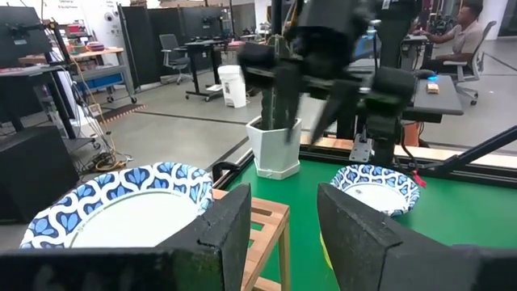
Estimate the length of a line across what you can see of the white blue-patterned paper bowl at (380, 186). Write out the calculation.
True span ~ 17.8 cm
Edge pixels: (343, 168), (414, 204)
Span in pixels = sqrt((414 - 343)**2 + (204 - 168)**2) = 80 px
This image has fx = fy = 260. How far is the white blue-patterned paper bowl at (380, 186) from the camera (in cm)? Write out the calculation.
Depth = focal length * true span / span in pixels = 260 * 17.8 / 80 = 57.9 cm
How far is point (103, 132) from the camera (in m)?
3.547
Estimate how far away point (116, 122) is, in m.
4.001
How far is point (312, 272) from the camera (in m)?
0.439
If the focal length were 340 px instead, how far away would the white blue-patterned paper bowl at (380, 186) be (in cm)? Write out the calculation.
Depth = focal length * true span / span in pixels = 340 * 17.8 / 80 = 75.7 cm
